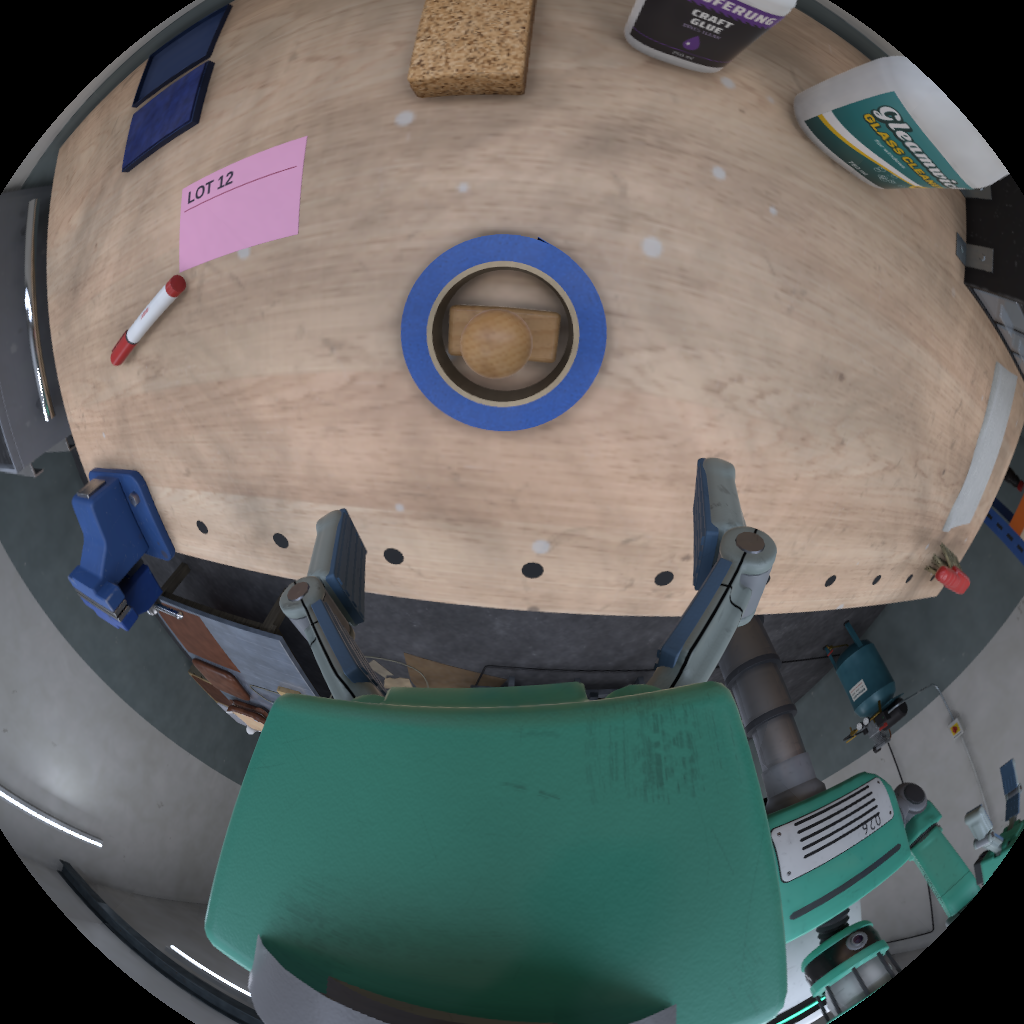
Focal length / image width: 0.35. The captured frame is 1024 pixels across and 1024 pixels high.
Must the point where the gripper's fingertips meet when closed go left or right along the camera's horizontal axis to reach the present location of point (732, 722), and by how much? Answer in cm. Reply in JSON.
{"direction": "right", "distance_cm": 2.5}

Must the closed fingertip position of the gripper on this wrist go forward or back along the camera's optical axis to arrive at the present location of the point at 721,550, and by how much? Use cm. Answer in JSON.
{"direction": "back", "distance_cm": 5.0}

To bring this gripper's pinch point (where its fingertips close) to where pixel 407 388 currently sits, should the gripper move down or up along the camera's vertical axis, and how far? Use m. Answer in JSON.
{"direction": "up", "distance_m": 0.079}

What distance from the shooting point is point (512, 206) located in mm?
154

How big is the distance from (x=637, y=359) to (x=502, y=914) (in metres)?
0.240

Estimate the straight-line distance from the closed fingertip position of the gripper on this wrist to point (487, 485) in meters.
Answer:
0.134

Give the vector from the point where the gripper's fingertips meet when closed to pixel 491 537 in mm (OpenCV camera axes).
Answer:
(-18, 21, 157)

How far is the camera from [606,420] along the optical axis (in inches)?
8.93

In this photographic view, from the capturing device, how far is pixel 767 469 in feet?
0.779

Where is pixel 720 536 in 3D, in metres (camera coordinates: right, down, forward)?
(0.053, 0.006, 0.082)

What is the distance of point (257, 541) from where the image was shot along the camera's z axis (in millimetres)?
302

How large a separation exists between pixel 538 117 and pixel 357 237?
0.131m

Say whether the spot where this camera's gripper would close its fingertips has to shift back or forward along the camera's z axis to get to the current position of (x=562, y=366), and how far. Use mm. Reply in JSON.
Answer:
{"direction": "forward", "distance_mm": 65}

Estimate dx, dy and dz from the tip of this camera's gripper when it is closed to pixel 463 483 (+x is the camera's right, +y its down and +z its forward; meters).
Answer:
(-0.037, -0.019, 0.131)

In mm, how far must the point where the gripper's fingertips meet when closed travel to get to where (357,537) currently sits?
64

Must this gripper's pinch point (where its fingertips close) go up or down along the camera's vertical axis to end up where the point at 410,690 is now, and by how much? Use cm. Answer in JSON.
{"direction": "down", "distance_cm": 3.0}

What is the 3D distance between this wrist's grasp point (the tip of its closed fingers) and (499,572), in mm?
186

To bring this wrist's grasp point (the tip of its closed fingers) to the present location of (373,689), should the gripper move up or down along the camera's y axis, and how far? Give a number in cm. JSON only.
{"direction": "down", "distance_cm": 4.0}

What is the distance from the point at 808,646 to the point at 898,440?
265.5 cm

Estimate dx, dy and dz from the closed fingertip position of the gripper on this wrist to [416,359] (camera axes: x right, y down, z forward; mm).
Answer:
(-55, -84, 58)
